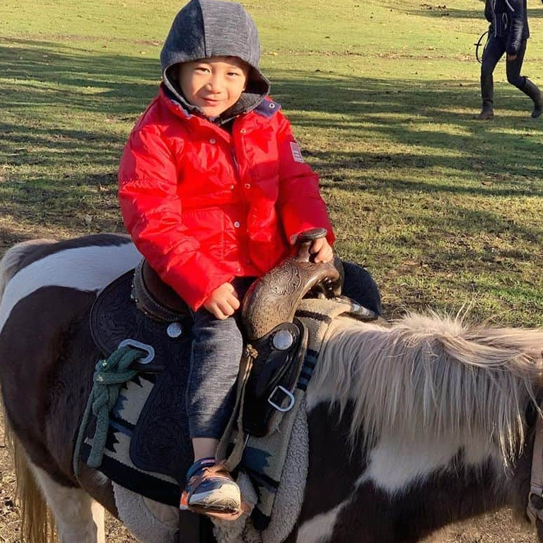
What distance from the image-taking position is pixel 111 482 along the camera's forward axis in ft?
7.56

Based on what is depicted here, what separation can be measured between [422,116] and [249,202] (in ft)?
28.7

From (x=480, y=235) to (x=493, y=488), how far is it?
4.68m

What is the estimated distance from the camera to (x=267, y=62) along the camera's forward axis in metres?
15.4

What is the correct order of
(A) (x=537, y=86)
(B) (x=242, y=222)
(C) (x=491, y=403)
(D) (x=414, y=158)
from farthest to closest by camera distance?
(A) (x=537, y=86), (D) (x=414, y=158), (B) (x=242, y=222), (C) (x=491, y=403)

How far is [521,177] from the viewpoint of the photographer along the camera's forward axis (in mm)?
7618

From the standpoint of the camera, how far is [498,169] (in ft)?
25.8

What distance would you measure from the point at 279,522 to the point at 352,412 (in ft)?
1.22

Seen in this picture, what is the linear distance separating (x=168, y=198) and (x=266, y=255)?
1.18 ft

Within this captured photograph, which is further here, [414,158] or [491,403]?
[414,158]

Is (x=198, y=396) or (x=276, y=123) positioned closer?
(x=198, y=396)

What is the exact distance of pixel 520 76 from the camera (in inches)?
394

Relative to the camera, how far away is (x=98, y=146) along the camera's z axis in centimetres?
872

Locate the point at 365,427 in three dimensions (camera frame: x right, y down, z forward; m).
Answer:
(0.24, 0.40, 1.83)

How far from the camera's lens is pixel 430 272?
5.39 metres

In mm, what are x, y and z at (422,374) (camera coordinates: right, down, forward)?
(364, 249, 1718)

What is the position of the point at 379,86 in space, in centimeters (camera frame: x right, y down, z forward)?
(195, -332, 1314)

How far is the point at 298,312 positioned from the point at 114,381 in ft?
1.93

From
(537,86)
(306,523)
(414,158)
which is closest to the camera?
(306,523)

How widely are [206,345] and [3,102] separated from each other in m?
9.80

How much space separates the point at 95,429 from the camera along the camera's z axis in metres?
2.24

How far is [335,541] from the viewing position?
1875 millimetres

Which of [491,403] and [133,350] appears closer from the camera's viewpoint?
[491,403]
